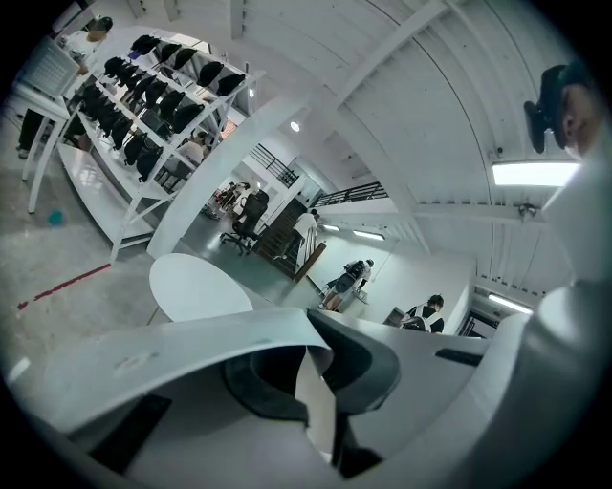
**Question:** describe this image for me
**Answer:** A tilted fisheye view of a large white-walled indoor workspace with people standing and sitting around, and a storage rack on the left.

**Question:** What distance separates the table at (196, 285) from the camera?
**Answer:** About 1.7 ft.

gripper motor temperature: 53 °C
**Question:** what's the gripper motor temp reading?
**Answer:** 53 °C

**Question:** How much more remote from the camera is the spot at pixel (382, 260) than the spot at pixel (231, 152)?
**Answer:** About 7.7 ft.

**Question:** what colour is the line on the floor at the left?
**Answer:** Red

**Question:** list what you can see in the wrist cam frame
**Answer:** A rack holding rows of dark items, several people, an office chair, stairs, railings, ceiling lights and a pale surface up close.

